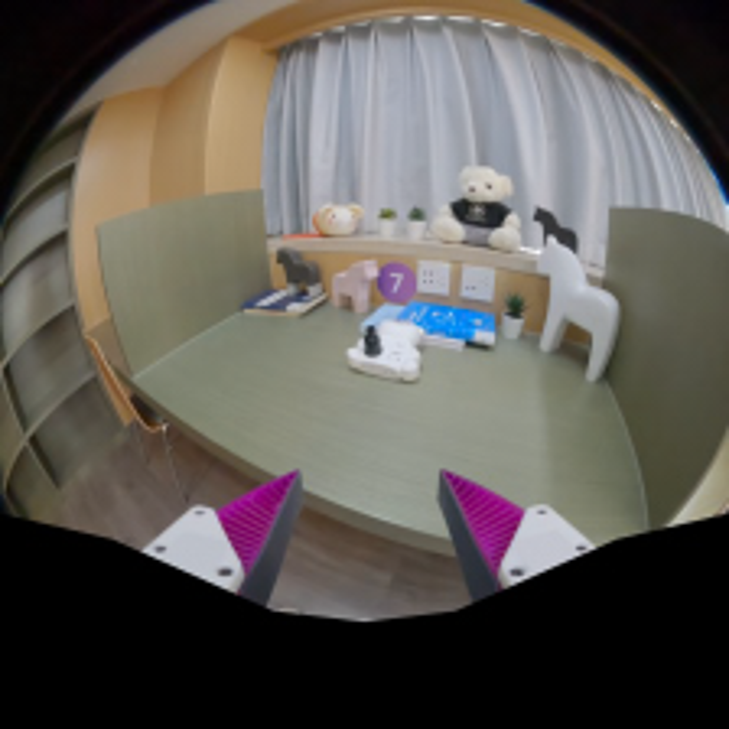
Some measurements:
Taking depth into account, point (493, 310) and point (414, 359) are 33.8 cm apart.
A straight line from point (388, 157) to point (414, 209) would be 50.6 cm long.
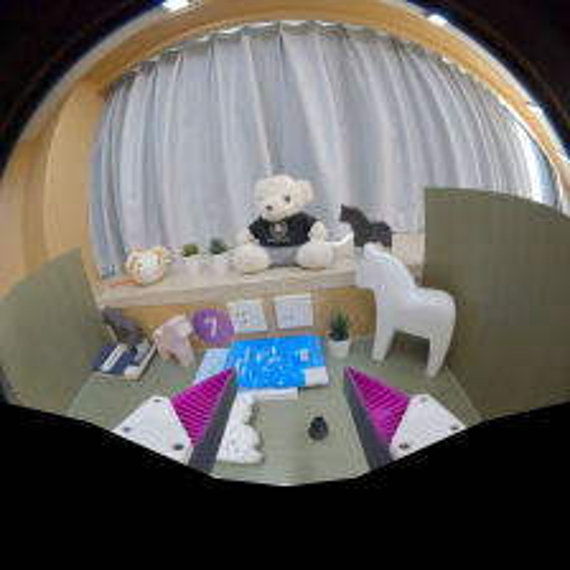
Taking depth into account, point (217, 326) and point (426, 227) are 59.2 cm apart.
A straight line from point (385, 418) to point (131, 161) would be 114.7 cm long.
